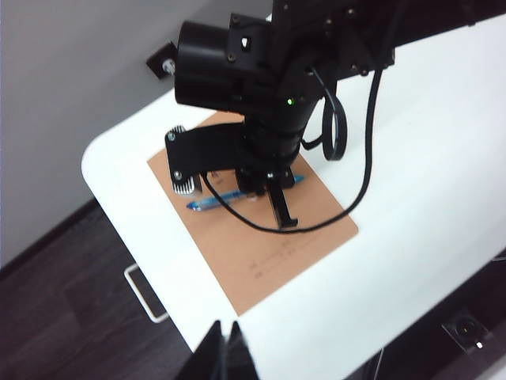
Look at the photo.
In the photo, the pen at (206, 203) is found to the left of the gripper.
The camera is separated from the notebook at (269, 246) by 0.45 m.
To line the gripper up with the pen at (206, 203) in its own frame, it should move 0.06 m left and 0.16 m down.
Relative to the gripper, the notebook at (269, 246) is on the right.
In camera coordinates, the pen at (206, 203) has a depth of 0.47 m.
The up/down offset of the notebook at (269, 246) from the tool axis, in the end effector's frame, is 0.20 m down.
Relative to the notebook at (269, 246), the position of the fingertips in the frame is lower.
